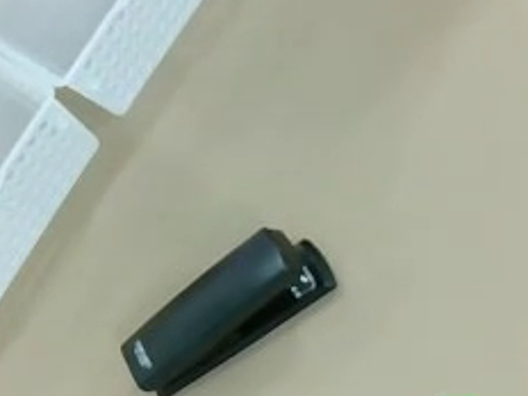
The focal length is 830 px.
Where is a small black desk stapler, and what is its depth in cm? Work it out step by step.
Position in the image: (271, 276)
Opposite edges: (131, 370), (314, 248)
Apparent size = √((314 − 131)² + (370 − 248)²) = 220 px
Physical size ≈ 11.9 cm
Distance from the camera = focal length × physical size ÷ apparent size = 830 × 11.9 ÷ 220 = 44.9 cm
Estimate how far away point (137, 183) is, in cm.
52.0
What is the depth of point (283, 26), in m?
0.51
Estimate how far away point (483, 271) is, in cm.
41.0
